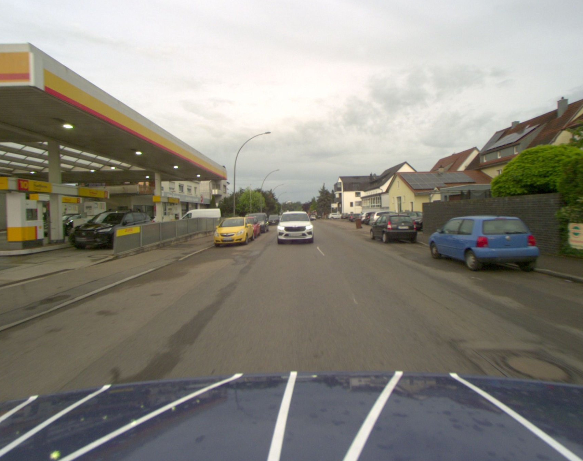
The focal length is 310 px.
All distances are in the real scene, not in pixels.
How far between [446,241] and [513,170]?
615cm

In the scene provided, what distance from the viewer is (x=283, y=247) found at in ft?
49.9

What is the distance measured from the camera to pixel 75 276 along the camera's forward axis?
9.20 meters

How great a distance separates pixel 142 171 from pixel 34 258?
1431 centimetres

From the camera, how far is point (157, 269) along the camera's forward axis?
1025 cm

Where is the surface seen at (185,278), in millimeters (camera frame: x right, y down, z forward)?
(-2975, 1316, 8818)

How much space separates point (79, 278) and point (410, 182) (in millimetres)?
35158

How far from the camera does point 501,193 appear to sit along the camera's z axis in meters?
13.2

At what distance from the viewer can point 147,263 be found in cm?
1148

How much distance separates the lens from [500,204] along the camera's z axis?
39.7 ft

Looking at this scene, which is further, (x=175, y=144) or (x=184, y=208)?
(x=184, y=208)

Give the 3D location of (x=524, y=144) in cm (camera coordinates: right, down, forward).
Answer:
(2509, -929, 3289)

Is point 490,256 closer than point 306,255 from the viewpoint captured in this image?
Yes

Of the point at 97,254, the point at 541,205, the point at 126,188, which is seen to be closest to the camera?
the point at 541,205

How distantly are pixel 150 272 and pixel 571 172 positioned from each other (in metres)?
13.0

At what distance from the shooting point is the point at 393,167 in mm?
75490

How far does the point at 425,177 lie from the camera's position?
125 ft

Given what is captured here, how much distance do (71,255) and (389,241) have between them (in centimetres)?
1433

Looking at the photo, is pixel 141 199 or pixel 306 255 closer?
pixel 306 255

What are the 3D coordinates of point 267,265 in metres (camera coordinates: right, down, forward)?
(-0.80, 1.12, 10.28)

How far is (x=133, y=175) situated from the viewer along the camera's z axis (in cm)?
2720

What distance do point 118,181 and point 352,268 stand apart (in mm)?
30427

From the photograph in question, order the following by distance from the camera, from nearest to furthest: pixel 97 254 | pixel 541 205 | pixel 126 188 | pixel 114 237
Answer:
pixel 541 205 < pixel 114 237 < pixel 97 254 < pixel 126 188
